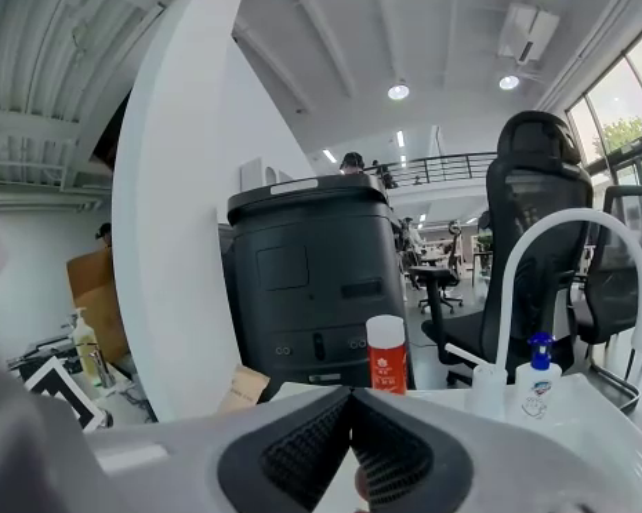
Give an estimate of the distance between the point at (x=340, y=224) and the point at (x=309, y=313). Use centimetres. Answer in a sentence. As the crow flies, the point at (x=340, y=224) to the point at (x=309, y=313) is 26.8 centimetres.
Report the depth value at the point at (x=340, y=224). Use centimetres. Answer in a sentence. From the viewpoint of this photo, the point at (x=340, y=224) is 58.8 centimetres away.
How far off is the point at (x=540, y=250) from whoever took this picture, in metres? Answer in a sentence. The point at (x=540, y=250) has a depth from the camera of 0.383 metres.
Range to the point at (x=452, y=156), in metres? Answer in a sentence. The camera sees the point at (x=452, y=156) at a depth of 4.279 metres.
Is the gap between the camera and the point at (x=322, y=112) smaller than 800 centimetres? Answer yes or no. Yes
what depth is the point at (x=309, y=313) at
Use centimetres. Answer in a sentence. The point at (x=309, y=313) is at a depth of 58.4 centimetres.
